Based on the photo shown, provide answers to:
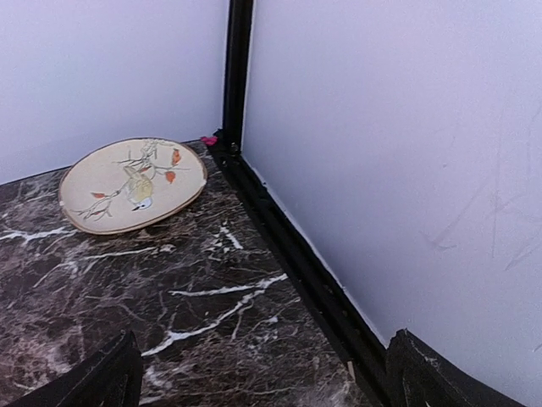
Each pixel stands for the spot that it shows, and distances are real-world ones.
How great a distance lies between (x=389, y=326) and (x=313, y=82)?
285 millimetres

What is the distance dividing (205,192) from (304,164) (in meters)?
0.13

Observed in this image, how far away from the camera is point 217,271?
0.28 metres

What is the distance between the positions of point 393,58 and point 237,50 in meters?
0.29

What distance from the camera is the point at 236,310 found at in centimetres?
25.4

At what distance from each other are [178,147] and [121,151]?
0.09m

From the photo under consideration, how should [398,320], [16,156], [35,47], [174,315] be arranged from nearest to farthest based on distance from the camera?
[174,315]
[398,320]
[35,47]
[16,156]

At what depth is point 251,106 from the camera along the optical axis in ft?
1.51

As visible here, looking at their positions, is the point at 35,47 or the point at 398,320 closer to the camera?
the point at 398,320

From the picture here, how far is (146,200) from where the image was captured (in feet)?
1.11

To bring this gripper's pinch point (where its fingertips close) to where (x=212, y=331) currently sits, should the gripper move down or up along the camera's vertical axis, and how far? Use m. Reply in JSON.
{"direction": "down", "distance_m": 0.060}

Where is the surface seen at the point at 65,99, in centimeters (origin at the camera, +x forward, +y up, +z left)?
(35.9, 16.2, 30.6)

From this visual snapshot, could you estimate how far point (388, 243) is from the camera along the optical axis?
0.27 m

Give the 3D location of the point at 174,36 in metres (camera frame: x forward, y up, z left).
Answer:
(0.384, 0.260, 0.138)

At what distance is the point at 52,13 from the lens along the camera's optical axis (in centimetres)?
27.1

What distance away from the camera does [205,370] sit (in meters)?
0.21

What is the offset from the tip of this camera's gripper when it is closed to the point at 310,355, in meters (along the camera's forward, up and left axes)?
(0.131, -0.078, -0.040)

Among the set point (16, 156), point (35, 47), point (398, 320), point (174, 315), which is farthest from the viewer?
point (16, 156)

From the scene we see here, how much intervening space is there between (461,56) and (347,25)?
0.410 ft

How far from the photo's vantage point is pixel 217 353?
220 mm

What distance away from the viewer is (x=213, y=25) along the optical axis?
401mm

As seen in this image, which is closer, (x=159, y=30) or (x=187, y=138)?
(x=159, y=30)

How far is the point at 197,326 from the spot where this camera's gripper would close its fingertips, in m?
0.17

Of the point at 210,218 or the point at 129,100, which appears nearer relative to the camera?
the point at 210,218

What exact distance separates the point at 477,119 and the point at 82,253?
15.23 inches

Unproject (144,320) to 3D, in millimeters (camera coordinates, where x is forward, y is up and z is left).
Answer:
(233, -104, 107)

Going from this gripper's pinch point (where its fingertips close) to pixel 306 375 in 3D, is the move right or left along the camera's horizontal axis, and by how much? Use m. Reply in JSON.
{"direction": "right", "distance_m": 0.035}
